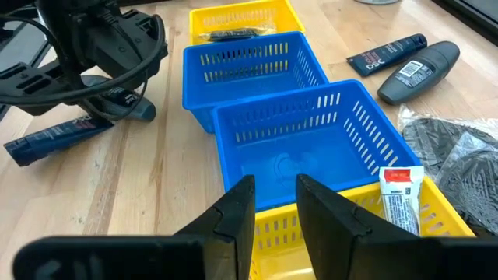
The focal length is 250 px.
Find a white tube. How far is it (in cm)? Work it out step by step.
Location: (401, 197)
Edges: (383, 200), (418, 200)
Size in pixels = 418 − 383 = 35 px
Actual size ≈ 2.6 cm
Distance from the camera = focal length × actual size ÷ size in pixels = 250 × 2.6 ÷ 35 = 18.6 cm
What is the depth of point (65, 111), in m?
0.343
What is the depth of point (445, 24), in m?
0.418
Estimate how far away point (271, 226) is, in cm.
18.3
